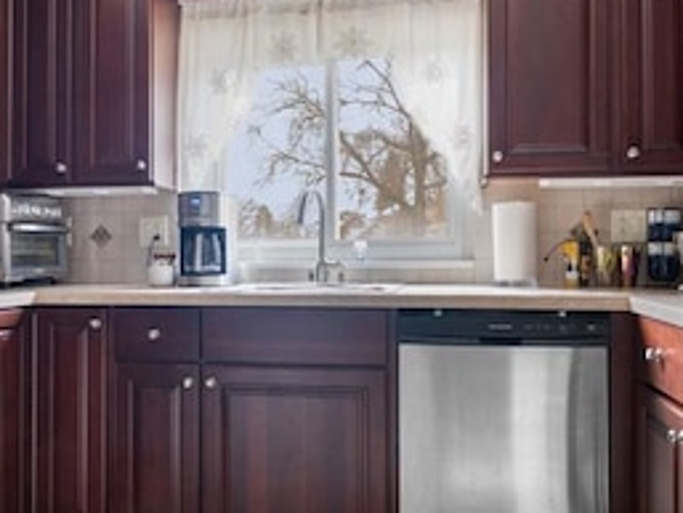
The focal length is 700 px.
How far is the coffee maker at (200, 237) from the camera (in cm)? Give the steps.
Edges: (203, 190), (203, 285)
Physical span: about 36.6 cm
Span in pixels = 285 - 190 = 95 px
Distance from the camera = focal length * physical span / span in pixels = 700 * 36.6 / 95 = 269.7 cm
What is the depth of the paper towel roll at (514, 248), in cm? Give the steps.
Edges: (515, 200), (514, 285)
Physical span: about 30.9 cm
Span in pixels = sqrt((515 - 514)^2 + (285 - 200)^2) = 85 px
Distance from the camera = focal length * physical span / span in pixels = 700 * 30.9 / 85 = 254.5 cm
